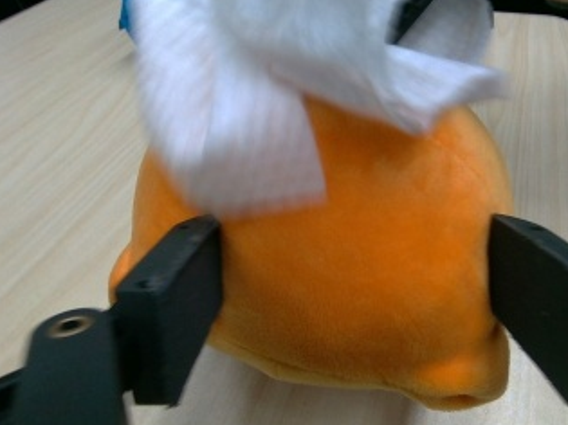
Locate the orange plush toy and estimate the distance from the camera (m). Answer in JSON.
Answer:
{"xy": [370, 294], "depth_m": 0.081}

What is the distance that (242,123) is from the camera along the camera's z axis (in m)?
0.080

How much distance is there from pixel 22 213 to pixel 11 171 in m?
0.048

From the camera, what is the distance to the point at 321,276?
3.28 inches

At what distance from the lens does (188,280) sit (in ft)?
0.243

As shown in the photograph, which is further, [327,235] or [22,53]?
[22,53]

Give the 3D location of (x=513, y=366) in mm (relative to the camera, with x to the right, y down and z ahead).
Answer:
(93, 63, 150)

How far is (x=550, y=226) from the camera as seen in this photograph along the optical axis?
19.3 centimetres

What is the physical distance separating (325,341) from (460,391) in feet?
0.107

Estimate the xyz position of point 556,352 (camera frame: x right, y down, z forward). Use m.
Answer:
(0.049, 0.025, 0.066)

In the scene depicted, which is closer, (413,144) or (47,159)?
(413,144)

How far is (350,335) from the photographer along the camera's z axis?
82 mm

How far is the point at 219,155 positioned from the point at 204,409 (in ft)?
0.388

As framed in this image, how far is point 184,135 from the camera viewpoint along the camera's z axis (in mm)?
84

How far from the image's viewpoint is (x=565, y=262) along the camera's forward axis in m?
0.065

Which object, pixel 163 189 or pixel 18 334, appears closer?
pixel 163 189

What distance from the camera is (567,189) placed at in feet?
0.683
